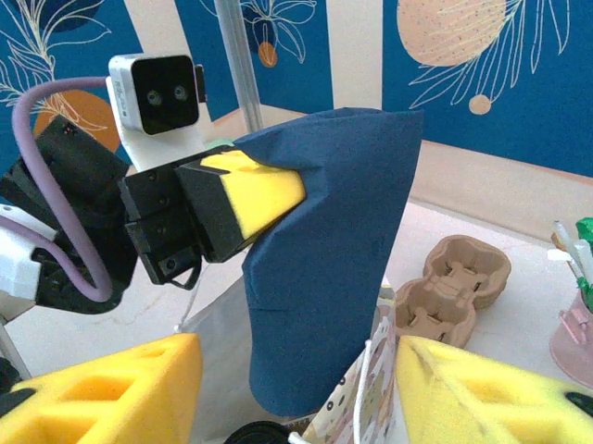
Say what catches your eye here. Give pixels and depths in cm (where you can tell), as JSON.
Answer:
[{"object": "brown pulp cup carrier", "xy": [454, 288], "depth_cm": 50.3}, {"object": "takeout coffee", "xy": [255, 433]}]

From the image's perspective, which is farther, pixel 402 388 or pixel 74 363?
pixel 74 363

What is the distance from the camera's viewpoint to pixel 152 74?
0.199 meters

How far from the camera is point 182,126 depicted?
0.727 feet

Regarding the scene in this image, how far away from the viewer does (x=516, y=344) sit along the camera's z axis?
507 mm

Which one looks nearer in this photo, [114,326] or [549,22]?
[549,22]

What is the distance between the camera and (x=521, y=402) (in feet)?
0.220

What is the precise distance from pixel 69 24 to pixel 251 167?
0.664 m

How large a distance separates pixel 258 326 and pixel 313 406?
8.1 cm

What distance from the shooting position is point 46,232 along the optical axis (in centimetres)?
29.0

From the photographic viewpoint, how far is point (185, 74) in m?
0.214

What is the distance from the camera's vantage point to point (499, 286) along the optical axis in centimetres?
49.6

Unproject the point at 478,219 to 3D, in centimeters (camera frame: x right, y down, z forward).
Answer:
(37.4, -0.5, 73.6)

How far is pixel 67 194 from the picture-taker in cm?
24.6

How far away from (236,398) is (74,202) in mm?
251

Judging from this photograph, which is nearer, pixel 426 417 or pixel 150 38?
pixel 426 417

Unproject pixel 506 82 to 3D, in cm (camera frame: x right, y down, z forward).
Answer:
(33.5, -22.1, 57.1)

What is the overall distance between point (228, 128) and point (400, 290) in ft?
2.212
